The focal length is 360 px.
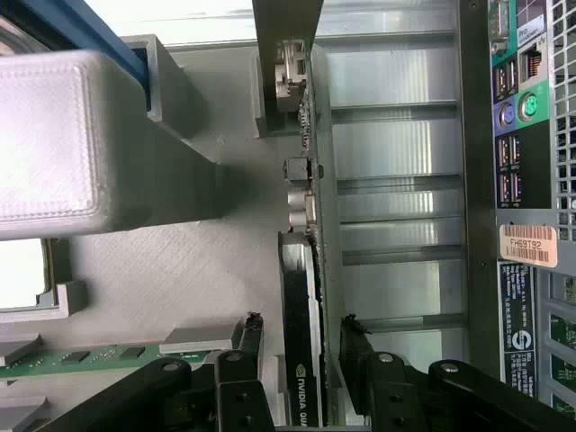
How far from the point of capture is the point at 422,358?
0.26 m

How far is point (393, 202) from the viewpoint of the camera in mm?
265

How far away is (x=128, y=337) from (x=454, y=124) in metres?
0.28

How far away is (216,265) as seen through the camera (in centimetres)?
23.7

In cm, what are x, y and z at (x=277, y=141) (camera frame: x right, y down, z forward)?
(-0.6, -5.2, 23.7)

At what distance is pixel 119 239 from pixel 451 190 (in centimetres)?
23.8

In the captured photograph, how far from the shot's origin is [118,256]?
0.778 ft

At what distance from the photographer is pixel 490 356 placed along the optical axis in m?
0.23

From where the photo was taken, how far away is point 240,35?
0.26 metres

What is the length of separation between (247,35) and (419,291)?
0.23 m

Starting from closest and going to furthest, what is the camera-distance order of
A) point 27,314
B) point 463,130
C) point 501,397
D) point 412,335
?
point 501,397 < point 27,314 < point 463,130 < point 412,335

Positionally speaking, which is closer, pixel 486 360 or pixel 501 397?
pixel 501 397

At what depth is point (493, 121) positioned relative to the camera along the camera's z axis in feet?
0.76

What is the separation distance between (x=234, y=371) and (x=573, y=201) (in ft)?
0.55

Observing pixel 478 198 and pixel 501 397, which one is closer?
pixel 501 397

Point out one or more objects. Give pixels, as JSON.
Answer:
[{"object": "gpu", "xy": [300, 292]}]

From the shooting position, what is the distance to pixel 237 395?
0.08 m

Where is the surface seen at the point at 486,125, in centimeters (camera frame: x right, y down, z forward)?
(13.3, -6.3, 23.5)
